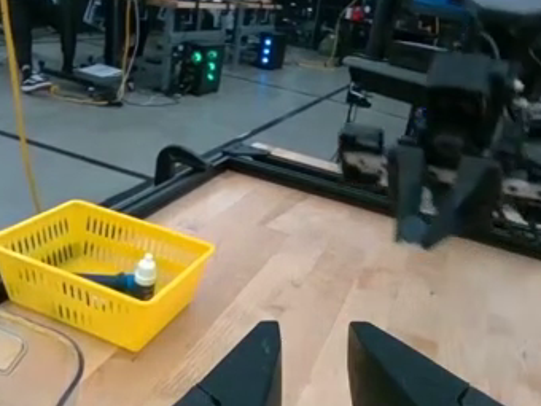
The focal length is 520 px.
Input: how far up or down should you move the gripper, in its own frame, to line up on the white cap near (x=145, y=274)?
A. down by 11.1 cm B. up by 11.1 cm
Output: A
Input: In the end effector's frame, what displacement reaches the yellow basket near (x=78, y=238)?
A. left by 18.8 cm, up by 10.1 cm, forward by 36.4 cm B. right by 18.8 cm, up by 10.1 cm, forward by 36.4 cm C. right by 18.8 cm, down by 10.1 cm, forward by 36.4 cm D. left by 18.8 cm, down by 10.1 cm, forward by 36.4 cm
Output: D
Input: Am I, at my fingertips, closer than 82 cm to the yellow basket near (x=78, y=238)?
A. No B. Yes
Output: B
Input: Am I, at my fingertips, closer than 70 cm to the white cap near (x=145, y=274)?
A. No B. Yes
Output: B
